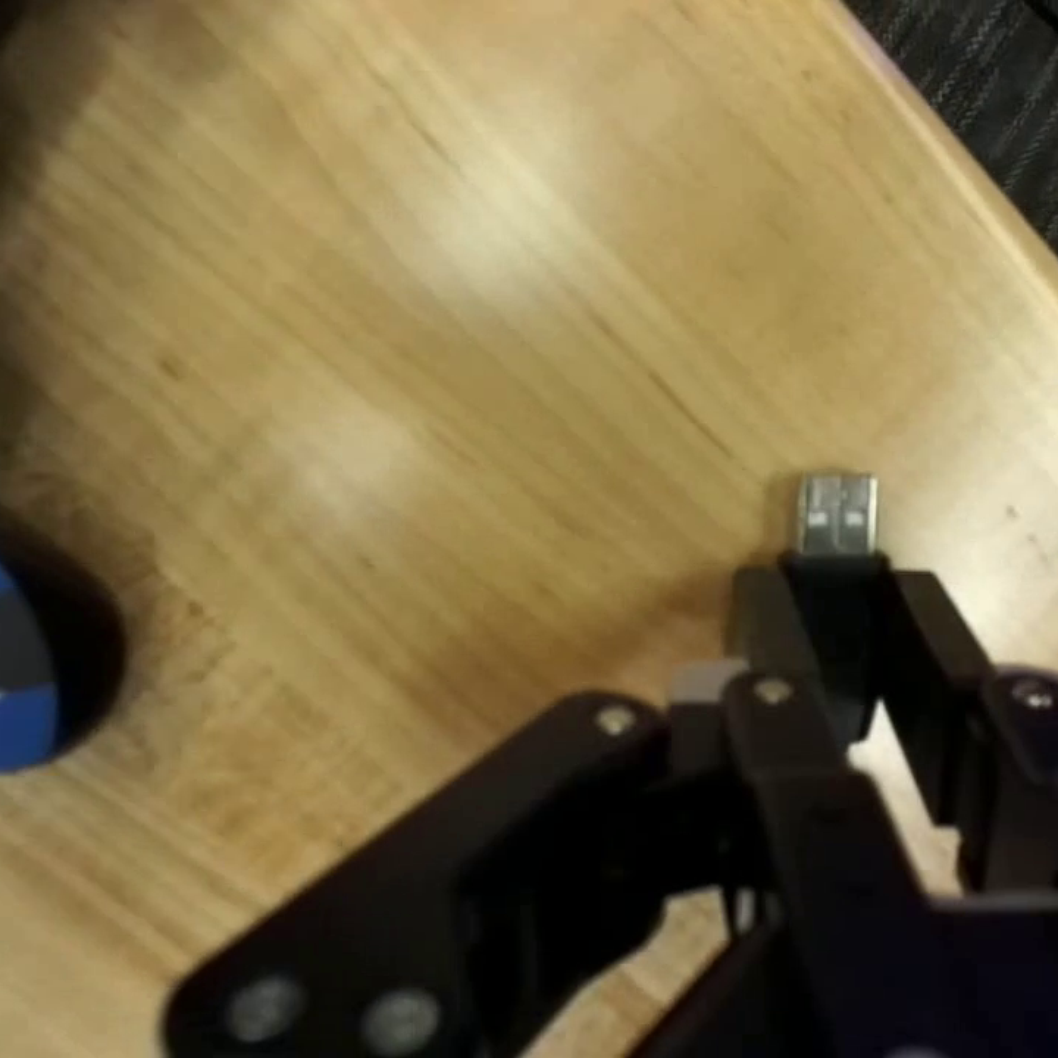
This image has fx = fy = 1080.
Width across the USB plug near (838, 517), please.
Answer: 0.013 m
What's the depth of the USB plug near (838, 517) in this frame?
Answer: 0.169 m
